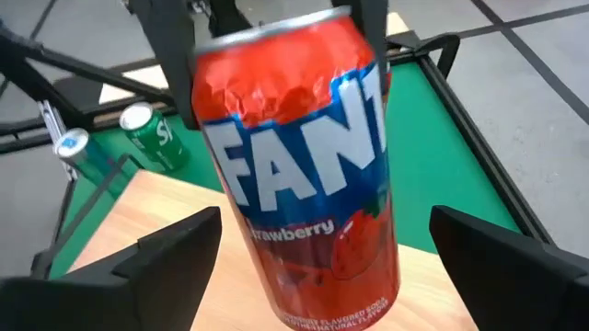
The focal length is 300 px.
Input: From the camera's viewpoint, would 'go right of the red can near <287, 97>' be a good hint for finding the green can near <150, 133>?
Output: No
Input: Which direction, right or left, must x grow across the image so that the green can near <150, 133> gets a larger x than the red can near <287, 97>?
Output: Left
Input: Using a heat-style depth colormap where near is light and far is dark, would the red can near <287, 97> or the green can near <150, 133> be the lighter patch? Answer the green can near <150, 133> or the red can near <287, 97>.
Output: The red can
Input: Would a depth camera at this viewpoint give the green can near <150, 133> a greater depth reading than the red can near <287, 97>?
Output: Yes
